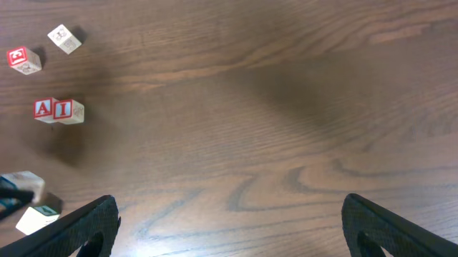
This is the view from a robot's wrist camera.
Prompt: Say how far the tool tip is from the cube at (69, 109). Report lengths in meters. Return JSON.
Response: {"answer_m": 0.359}

